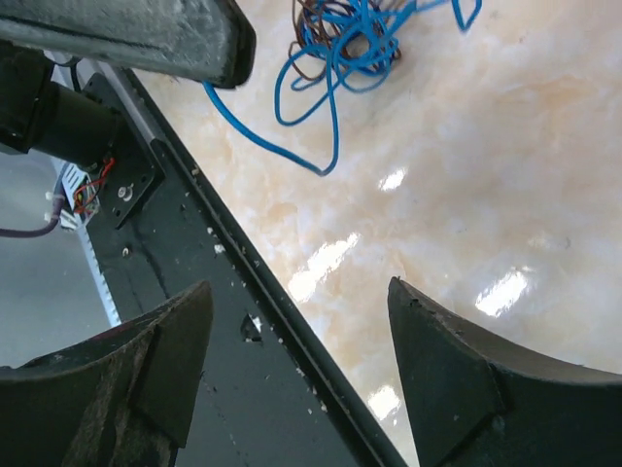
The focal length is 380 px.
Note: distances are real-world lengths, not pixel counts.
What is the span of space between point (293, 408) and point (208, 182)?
0.590ft

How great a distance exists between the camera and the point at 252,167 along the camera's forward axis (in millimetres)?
278

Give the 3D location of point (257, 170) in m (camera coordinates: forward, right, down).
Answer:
(0.275, -0.039, -0.048)

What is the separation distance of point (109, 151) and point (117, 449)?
346mm

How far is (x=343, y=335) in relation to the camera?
21.4 cm

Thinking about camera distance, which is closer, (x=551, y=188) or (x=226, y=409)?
(x=551, y=188)

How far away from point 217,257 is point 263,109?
115 millimetres

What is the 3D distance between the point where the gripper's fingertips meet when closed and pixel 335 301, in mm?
76

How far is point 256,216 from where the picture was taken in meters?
0.266

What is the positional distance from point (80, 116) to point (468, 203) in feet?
1.070

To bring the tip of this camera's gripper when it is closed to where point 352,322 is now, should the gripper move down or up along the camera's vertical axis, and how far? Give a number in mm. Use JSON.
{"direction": "down", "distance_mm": 28}

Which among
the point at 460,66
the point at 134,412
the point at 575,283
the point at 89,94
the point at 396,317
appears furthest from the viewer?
the point at 89,94

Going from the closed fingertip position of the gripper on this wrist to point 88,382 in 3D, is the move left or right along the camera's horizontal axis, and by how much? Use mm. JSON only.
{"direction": "left", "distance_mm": 33}

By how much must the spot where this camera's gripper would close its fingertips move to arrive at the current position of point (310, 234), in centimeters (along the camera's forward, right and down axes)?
(9.1, 0.3, -2.1)

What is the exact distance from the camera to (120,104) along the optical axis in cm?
37.7

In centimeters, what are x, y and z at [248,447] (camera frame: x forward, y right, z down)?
(22.4, -3.7, 12.5)

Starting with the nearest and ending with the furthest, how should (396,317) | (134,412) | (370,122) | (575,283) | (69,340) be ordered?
(134,412) < (396,317) < (575,283) < (370,122) < (69,340)

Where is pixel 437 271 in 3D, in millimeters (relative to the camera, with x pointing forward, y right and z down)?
(195, 65, 18)

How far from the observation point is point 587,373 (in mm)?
67

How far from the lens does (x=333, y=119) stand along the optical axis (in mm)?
249

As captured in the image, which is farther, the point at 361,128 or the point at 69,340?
the point at 69,340

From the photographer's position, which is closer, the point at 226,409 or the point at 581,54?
the point at 581,54

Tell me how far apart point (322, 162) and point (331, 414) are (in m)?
0.150

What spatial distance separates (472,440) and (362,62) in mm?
212

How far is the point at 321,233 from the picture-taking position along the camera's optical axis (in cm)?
23.6

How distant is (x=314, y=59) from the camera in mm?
268

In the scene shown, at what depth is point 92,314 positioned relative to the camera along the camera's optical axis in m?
0.336
